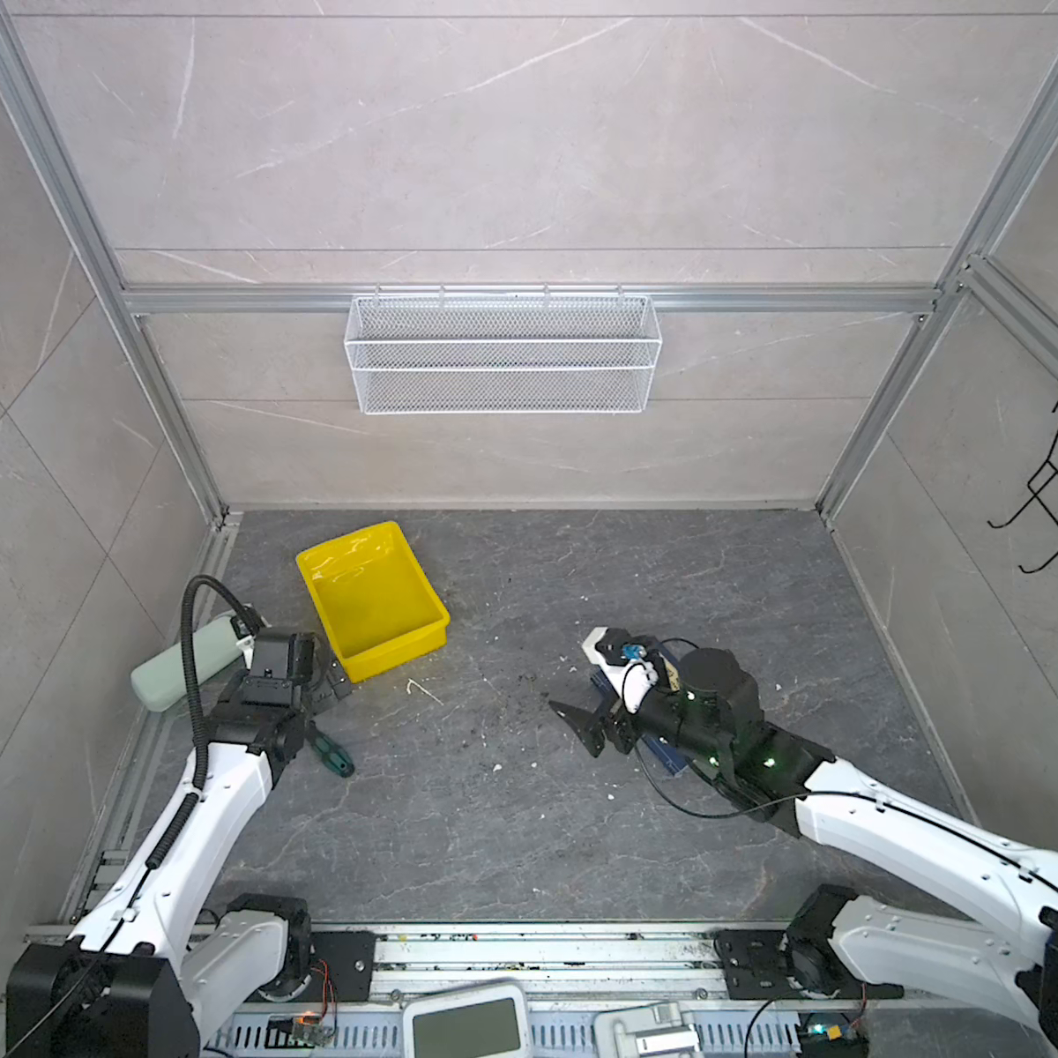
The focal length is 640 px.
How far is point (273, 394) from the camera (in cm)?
108.0
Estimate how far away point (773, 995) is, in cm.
72.8
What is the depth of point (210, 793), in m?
0.512
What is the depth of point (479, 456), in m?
1.186
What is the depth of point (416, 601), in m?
1.032
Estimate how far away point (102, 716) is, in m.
0.922
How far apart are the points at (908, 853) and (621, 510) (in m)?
0.822
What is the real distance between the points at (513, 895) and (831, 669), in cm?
60.6
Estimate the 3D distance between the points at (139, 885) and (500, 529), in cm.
85.4
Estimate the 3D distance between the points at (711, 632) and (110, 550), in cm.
93.7
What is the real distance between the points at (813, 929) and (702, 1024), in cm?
18.2
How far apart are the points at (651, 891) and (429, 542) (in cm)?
66.7
